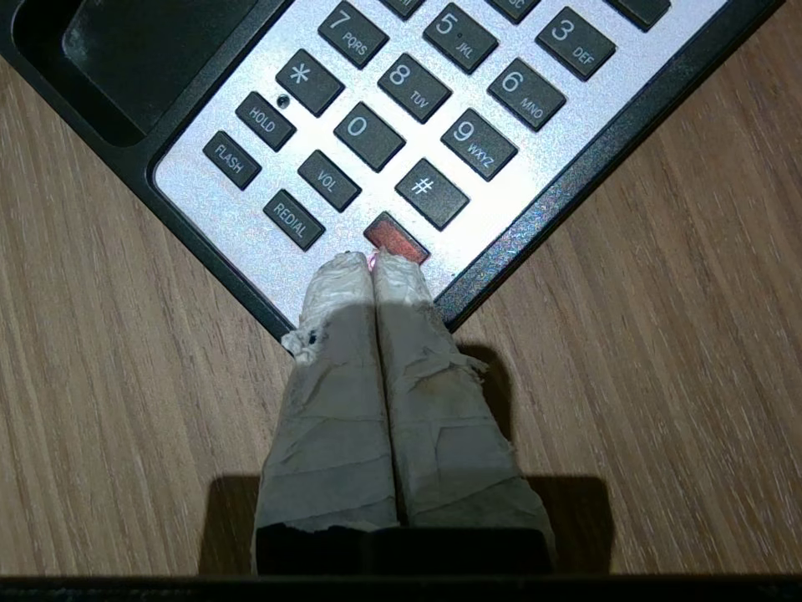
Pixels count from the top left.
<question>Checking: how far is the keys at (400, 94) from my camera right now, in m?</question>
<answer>Its depth is about 0.125m.</answer>
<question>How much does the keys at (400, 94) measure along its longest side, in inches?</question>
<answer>0.6in or so.</answer>
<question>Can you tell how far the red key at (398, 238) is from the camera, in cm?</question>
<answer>Estimated at 12.5cm.</answer>
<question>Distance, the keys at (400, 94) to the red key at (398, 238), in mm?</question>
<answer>~33mm</answer>
